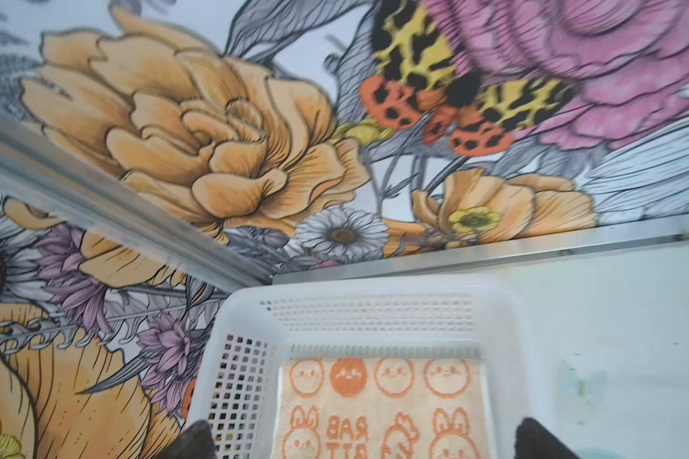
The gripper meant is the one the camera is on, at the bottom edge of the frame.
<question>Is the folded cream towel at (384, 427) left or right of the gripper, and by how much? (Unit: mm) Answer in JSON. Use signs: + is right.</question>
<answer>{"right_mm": 23}</answer>
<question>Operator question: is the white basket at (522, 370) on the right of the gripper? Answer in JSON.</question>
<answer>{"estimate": true}</answer>
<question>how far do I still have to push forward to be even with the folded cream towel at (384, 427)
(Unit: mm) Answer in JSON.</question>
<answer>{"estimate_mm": 169}</answer>
